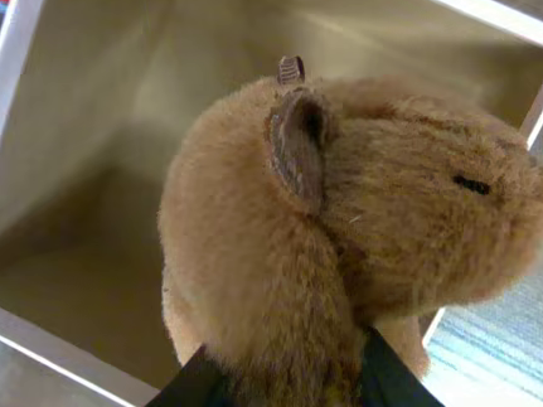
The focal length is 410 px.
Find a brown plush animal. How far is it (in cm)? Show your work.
Location: (359, 199)
Opposite edges: (165, 185), (477, 300)
Apparent size = √((477 - 165)² + (300 - 185)²) = 333 px
True size ≈ 6.4 cm
Distance = focal length × true size / apparent size = 410 × 6.4 / 333 = 7.9 cm
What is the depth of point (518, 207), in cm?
7.2
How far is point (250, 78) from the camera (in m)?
0.24
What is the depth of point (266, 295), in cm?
6.9
